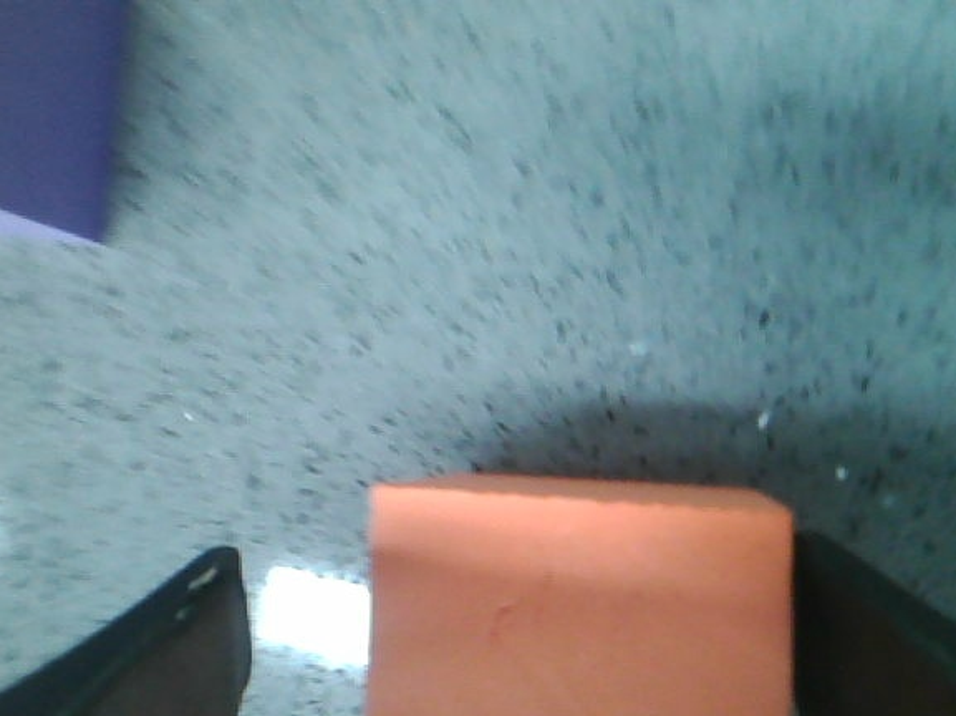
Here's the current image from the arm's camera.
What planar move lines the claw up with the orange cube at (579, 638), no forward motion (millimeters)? Right: 6 mm, down: 1 mm
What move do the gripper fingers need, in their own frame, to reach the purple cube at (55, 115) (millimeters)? Left: 100 mm, up: 62 mm, forward: 83 mm
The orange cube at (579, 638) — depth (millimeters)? ~111 mm
